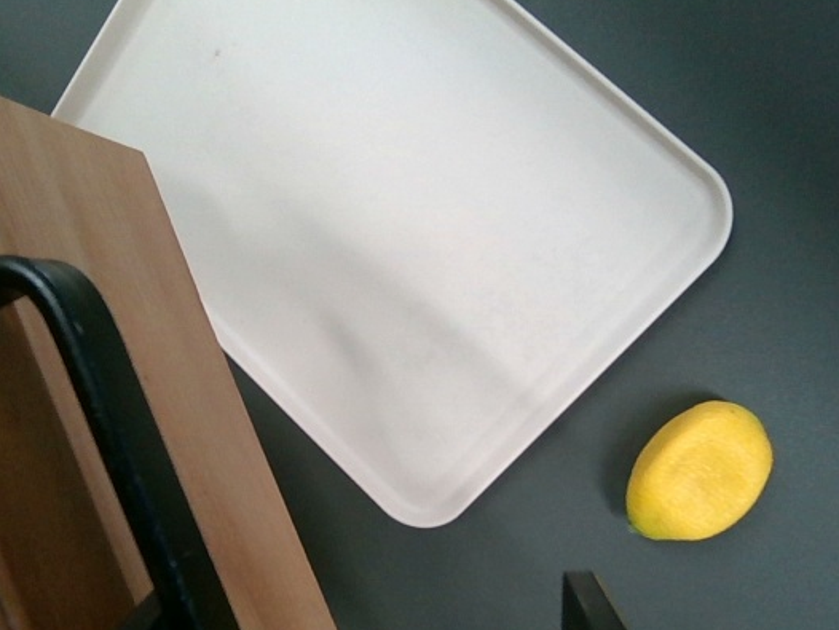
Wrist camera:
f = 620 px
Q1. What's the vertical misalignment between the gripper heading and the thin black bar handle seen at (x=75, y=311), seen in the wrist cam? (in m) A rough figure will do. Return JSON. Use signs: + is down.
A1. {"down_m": -0.07}

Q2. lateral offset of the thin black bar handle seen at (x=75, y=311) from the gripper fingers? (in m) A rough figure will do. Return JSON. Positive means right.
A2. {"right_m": -0.06}

